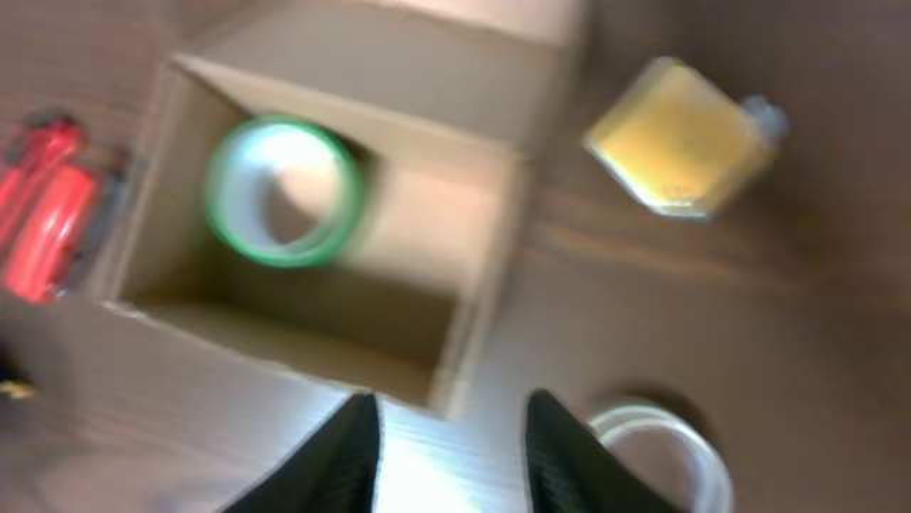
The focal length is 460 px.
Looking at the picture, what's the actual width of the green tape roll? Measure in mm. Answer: 94 mm
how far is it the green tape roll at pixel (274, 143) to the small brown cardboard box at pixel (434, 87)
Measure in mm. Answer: 110 mm
